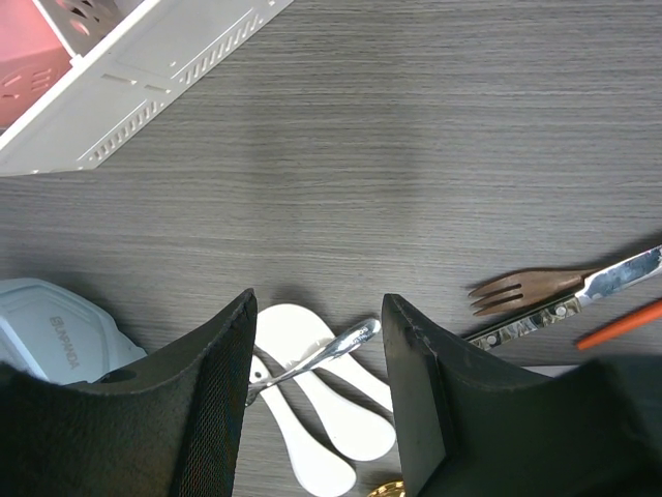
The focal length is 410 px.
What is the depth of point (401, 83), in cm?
24.2
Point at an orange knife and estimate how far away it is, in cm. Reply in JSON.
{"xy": [647, 315], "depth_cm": 25.4}
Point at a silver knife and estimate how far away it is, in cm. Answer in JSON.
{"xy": [619, 276], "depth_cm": 24.5}
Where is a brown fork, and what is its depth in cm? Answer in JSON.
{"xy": [522, 289], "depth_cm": 26.0}
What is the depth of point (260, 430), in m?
0.315
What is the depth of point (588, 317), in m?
0.264
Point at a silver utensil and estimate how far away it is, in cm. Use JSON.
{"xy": [359, 333], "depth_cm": 27.1}
